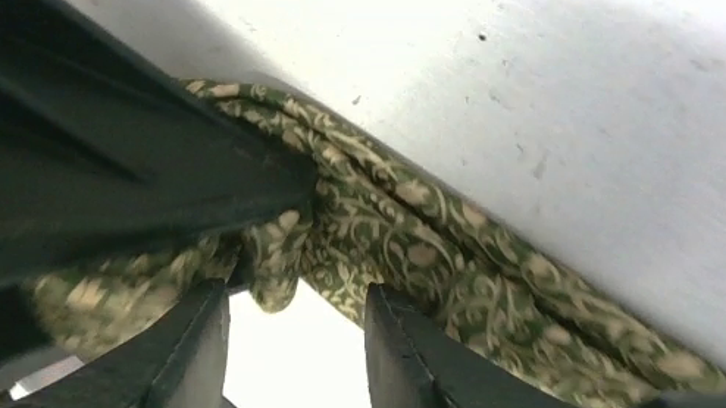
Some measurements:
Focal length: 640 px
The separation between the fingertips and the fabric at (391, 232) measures 1.1in.
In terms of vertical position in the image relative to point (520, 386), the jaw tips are further up.
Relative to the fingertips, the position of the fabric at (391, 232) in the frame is higher.
